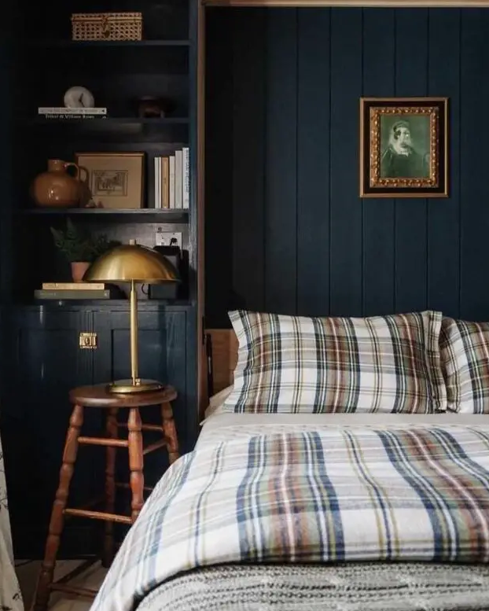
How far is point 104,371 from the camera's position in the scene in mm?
2532

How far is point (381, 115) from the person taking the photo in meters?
2.89

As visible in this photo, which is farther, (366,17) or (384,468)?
(366,17)

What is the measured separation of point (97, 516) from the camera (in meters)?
2.15

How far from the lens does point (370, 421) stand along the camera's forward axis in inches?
88.7

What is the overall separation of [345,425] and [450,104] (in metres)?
1.56

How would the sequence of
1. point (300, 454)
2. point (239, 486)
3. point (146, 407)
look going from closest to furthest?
1. point (239, 486)
2. point (300, 454)
3. point (146, 407)

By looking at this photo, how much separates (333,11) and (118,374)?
5.93ft

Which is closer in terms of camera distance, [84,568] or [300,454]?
[300,454]

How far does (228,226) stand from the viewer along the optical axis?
9.56 ft

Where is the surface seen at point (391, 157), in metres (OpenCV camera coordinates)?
(0.64, -0.64, 2.90)

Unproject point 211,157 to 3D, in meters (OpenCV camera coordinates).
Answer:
(-0.14, -0.65, 2.92)

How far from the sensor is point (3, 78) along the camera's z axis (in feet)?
8.19

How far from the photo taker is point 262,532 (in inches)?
38.4

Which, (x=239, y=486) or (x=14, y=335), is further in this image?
(x=14, y=335)

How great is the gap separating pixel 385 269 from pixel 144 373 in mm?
1140

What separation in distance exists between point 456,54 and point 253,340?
5.13ft

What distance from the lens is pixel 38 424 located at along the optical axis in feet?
8.30

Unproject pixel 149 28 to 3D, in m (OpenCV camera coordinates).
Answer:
(-0.40, -1.17, 2.83)

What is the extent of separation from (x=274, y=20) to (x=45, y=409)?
189 cm

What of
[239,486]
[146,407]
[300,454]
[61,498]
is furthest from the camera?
[146,407]

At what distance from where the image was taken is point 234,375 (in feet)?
8.36

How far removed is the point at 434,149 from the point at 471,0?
0.66 metres
